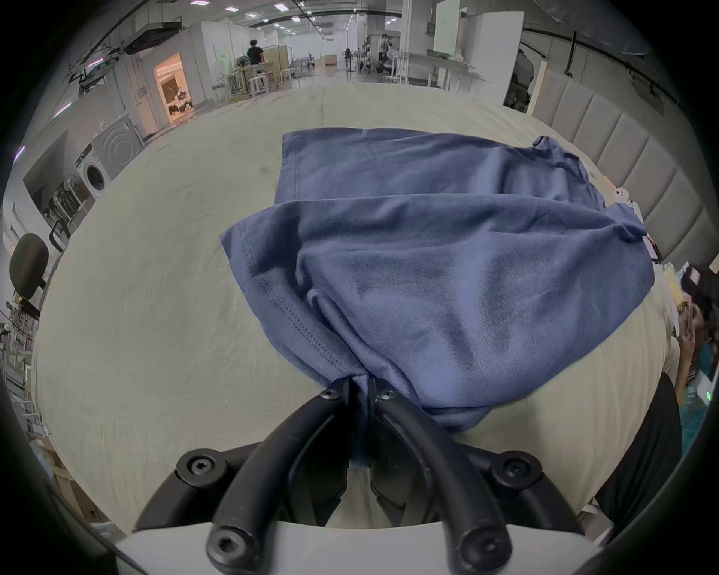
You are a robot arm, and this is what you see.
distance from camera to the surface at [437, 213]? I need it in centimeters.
14.4
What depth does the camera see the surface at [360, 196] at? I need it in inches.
6.3
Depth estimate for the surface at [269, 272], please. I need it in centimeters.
11.6
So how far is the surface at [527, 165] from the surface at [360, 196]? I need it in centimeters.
26.5
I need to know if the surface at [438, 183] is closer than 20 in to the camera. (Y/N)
Y
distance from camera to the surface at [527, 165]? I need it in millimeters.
209
